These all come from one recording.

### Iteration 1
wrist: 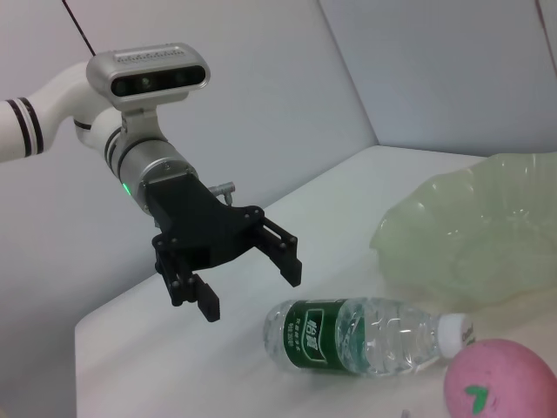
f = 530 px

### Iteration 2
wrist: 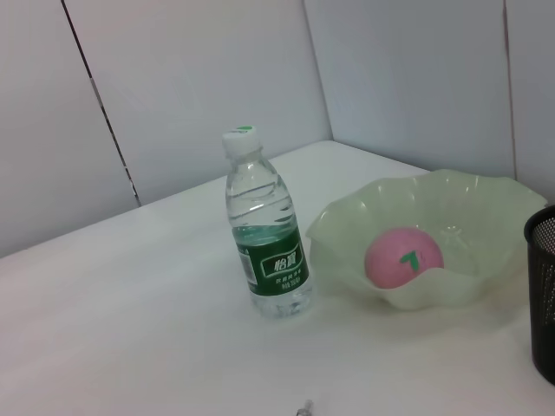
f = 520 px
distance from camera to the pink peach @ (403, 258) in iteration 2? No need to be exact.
about 447 millimeters
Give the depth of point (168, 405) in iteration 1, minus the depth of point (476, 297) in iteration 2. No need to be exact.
83 millimeters
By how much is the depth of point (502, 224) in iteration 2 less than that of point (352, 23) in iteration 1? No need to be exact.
330 millimeters
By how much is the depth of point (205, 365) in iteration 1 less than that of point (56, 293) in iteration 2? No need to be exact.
88 millimeters
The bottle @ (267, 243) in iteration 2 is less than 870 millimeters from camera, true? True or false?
true
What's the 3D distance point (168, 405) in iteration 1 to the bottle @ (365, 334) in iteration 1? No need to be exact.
about 233 millimeters
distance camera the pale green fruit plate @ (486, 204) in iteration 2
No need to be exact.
about 531 millimeters
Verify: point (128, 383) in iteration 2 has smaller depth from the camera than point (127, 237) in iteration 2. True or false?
true
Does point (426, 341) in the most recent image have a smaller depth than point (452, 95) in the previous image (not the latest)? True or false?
true
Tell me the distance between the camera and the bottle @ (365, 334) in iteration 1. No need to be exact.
about 409 millimeters
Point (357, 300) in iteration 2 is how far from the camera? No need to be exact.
about 492 millimeters
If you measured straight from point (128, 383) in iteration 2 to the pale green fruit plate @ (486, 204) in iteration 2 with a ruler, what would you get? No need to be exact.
about 379 millimeters
